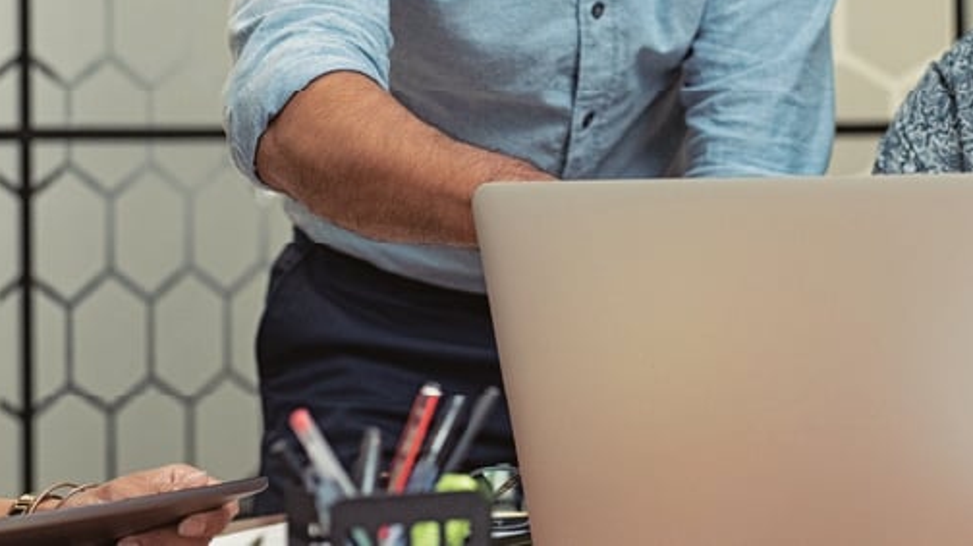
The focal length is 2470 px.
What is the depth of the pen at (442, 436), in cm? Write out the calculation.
Edge pixels: (465, 395), (416, 491)
Real size parallel to the image plane ≈ 4.6 cm
Size in the image = sqrt((465 - 416)^2 + (491 - 395)^2) = 108 px
Depth = focal length * real size / size in the image = 2470 * 4.6 / 108 = 105.2 cm
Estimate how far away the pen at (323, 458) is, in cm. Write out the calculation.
Edge pixels: (293, 411), (346, 497)
Real size parallel to the image plane ≈ 4.3 cm
Size in the image = sqrt((346 - 293)^2 + (497 - 411)^2) = 101 px
Depth = focal length * real size / size in the image = 2470 * 4.3 / 101 = 105.2 cm
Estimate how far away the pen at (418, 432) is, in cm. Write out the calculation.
Edge pixels: (433, 384), (392, 494)
Real size parallel to the image plane ≈ 5.1 cm
Size in the image = sqrt((433 - 392)^2 + (494 - 384)^2) = 117 px
Depth = focal length * real size / size in the image = 2470 * 5.1 / 117 = 107.7 cm
